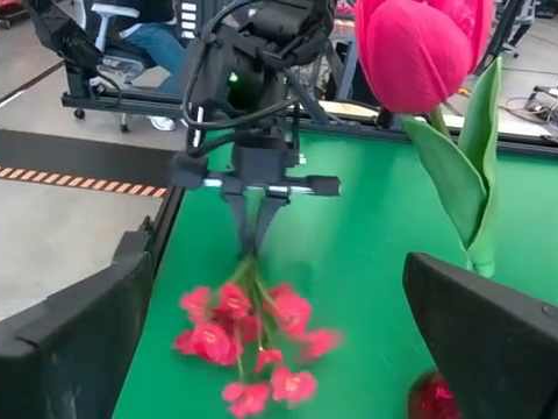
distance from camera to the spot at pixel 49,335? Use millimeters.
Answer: 57
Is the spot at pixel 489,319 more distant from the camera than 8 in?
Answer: Nope.
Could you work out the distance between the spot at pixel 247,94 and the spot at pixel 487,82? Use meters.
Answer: 0.228
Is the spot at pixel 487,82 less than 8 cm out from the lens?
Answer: Nope.
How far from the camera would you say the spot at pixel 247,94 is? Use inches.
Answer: 13.9
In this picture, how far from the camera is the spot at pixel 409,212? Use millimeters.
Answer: 574
